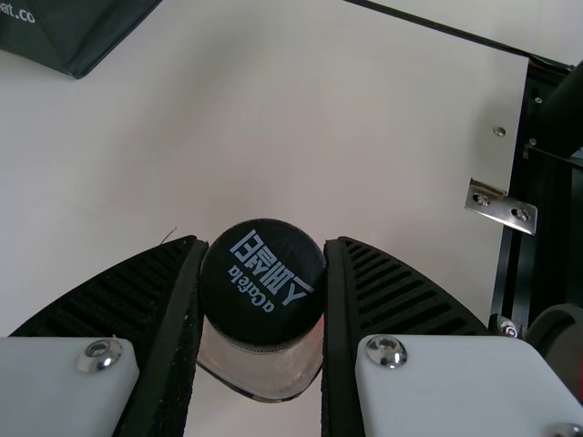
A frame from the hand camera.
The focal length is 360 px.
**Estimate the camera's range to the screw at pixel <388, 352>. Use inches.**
2.6 in

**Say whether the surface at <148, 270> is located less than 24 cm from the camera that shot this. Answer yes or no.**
Yes

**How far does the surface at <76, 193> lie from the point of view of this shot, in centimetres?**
31.6 cm

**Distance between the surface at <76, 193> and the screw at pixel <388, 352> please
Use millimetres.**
329 mm

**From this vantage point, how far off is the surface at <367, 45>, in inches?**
17.3 in

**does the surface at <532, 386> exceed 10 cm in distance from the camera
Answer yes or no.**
No

